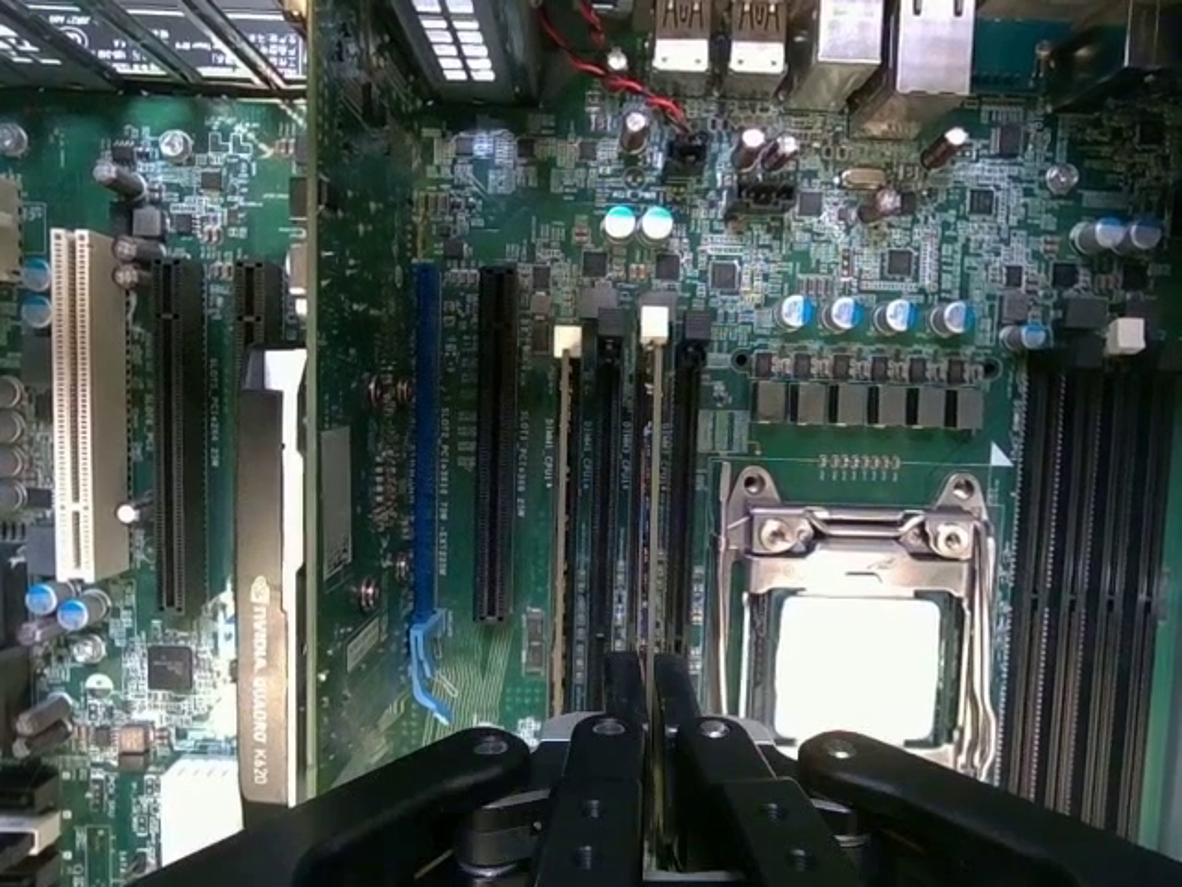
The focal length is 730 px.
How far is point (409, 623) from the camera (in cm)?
18.0
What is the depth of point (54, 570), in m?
0.186
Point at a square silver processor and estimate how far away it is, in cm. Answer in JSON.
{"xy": [868, 601], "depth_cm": 18.8}
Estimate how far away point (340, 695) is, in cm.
13.5
